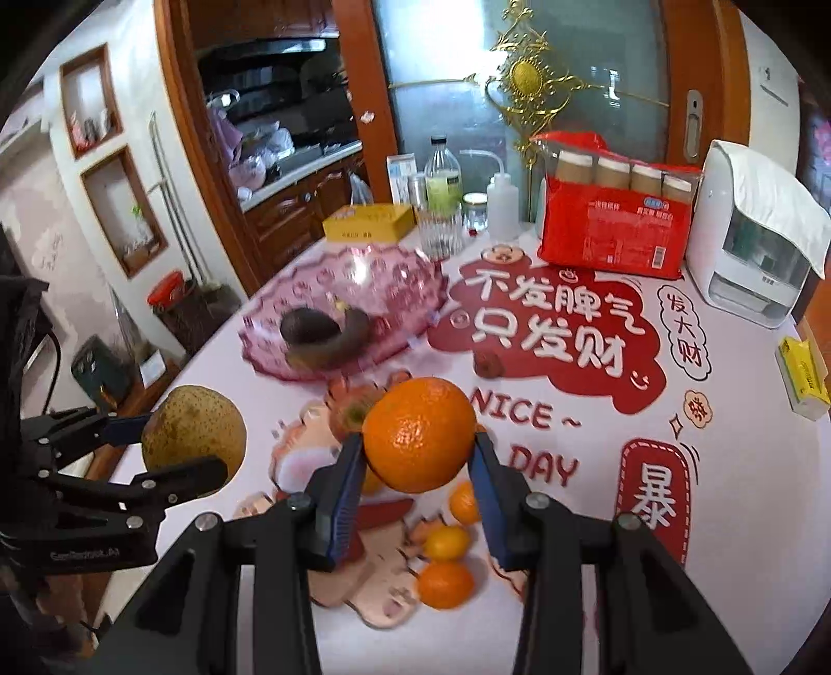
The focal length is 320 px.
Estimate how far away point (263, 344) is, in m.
0.38
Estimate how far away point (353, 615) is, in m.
0.20
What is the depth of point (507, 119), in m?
0.51
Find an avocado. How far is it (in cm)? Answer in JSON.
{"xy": [304, 324], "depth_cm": 37.9}
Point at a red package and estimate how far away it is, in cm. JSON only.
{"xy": [595, 226], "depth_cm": 41.6}
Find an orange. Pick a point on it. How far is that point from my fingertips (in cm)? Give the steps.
Where the fingertips would meet: pixel (419, 445), depth ≈ 12.9 cm
Orange: pixel (419, 430), depth ≈ 10.6 cm
Ahead = object depth − fingertip depth = 10.6 − 12.9 = -2.3 cm
Right of the fingertips ≈ 0.0 cm
Down from the fingertips ≈ -1.2 cm
Distance = √(ahead² + right² + down²) = √((-2.3)² + 0.0² + (-1.2)²) = 2.6 cm
